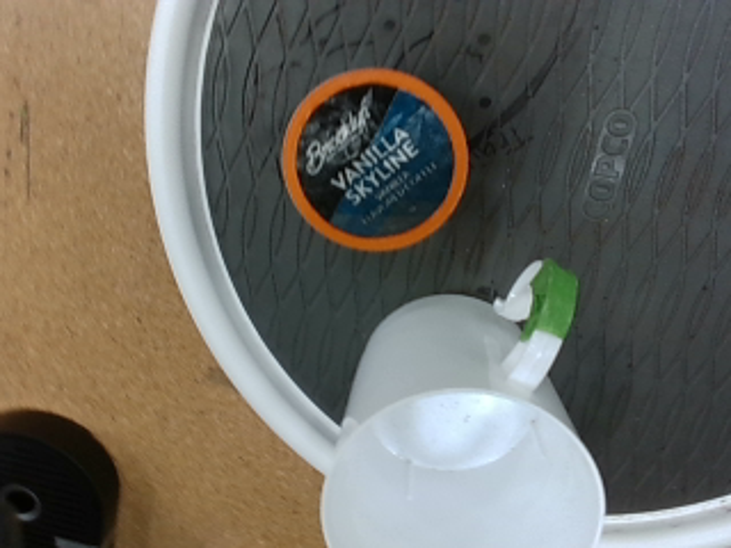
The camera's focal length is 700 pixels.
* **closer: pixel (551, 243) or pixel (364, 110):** Pixel (364, 110).
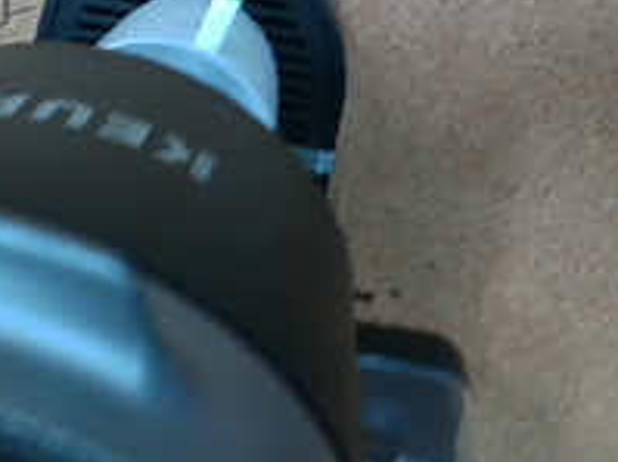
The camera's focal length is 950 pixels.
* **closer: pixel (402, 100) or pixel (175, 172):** Pixel (175, 172).
